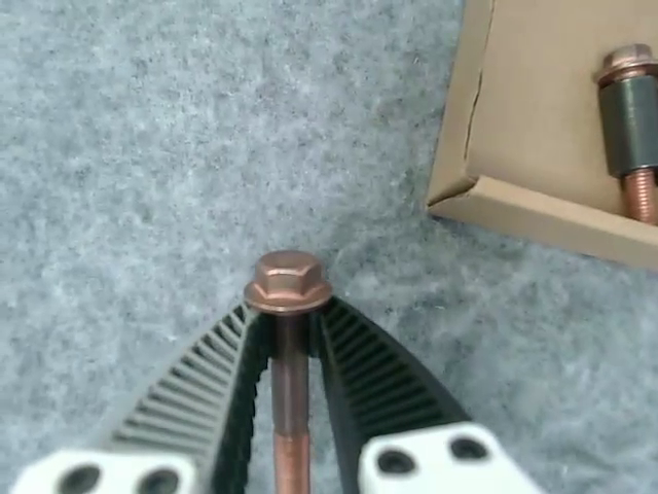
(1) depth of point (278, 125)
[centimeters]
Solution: About 18.9 cm.
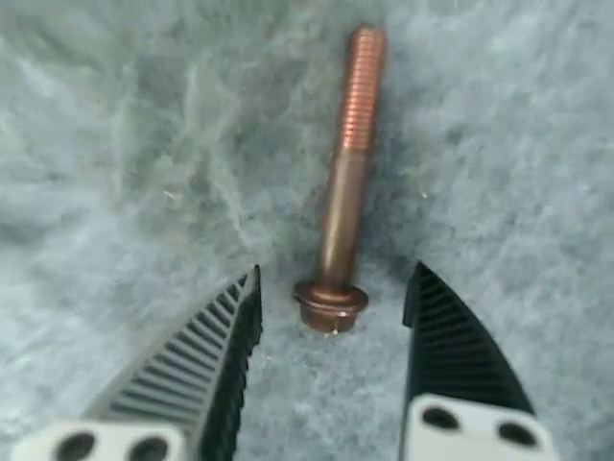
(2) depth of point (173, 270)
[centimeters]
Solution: About 12.6 cm.
